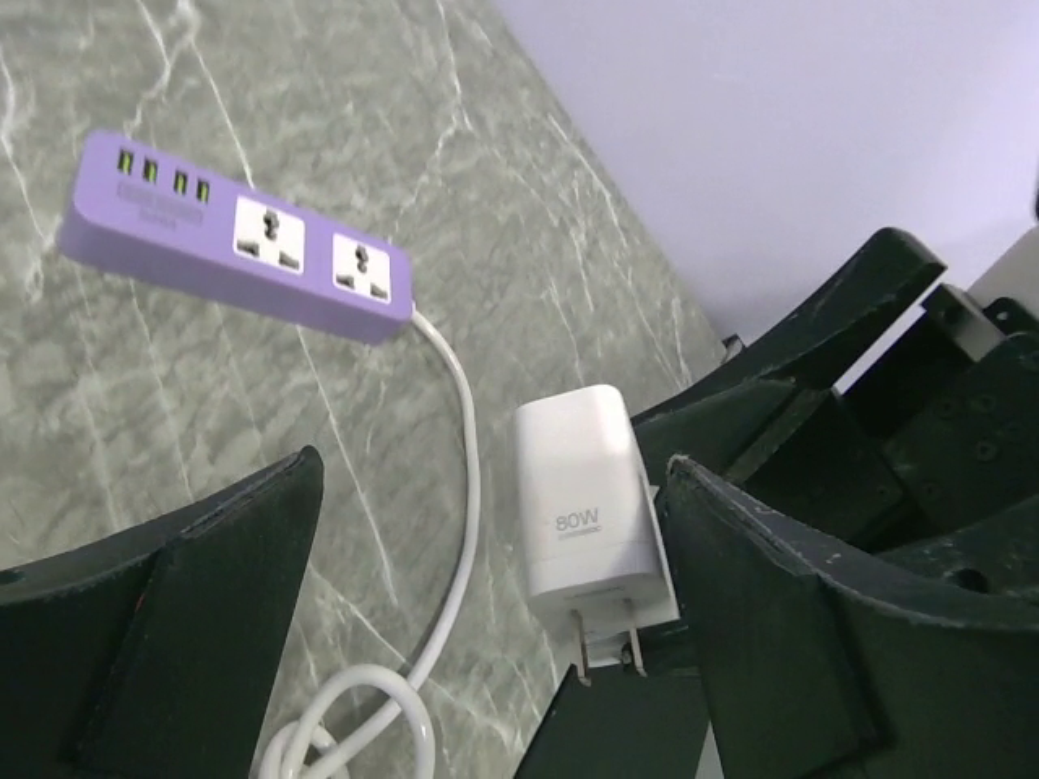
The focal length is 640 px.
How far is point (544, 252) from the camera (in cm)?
51.9
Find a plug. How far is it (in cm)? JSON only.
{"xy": [601, 585], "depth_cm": 13.7}
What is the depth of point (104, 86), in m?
0.31
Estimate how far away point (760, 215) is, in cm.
63.9
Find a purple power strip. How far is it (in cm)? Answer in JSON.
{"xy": [153, 218], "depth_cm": 26.5}
